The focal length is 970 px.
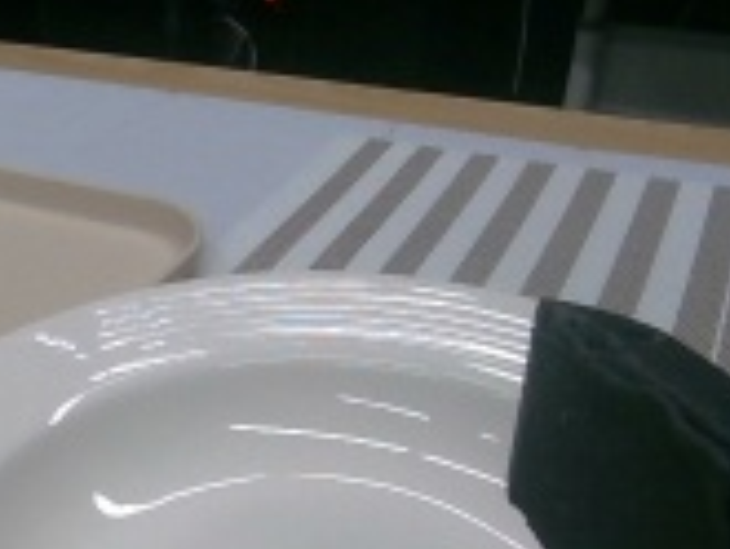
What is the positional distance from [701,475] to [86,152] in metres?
0.372

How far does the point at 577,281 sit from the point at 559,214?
0.047 metres

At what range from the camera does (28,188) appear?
0.359 metres

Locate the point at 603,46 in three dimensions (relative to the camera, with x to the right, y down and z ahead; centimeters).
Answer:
(36.0, -35.6, 166.9)

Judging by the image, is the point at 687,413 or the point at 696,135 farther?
the point at 696,135

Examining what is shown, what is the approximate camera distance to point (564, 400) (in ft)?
0.318

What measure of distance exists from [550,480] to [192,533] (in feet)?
0.415

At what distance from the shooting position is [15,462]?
19.8cm

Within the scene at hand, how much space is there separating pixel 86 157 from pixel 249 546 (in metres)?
0.252

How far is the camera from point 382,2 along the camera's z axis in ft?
5.959

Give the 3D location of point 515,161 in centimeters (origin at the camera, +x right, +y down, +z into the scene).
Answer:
(5.7, -4.4, 41.1)

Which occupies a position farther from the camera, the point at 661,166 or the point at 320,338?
the point at 661,166

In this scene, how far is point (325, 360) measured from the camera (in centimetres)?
23.8

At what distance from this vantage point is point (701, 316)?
0.314 meters

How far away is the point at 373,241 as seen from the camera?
0.349 meters

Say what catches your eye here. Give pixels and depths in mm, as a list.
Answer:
- plate [267, 542]: 208 mm

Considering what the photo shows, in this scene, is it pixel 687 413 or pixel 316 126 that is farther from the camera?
pixel 316 126

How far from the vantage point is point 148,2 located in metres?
1.661
